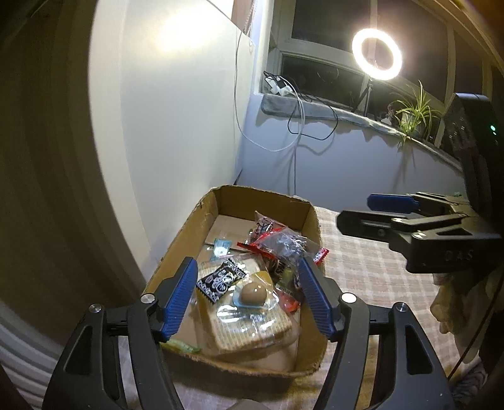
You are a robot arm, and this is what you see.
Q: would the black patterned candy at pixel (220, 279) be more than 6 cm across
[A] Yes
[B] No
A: [B] No
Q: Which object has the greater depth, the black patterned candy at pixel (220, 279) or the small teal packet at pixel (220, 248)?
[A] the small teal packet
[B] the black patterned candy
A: [A] the small teal packet
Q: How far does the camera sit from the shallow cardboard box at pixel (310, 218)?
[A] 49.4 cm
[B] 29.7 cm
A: [B] 29.7 cm
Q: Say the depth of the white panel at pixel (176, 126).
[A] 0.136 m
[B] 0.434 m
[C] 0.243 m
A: [C] 0.243 m
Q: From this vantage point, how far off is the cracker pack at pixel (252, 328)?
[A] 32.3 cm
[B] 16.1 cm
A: [B] 16.1 cm
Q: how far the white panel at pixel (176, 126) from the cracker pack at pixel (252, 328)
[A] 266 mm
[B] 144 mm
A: [A] 266 mm
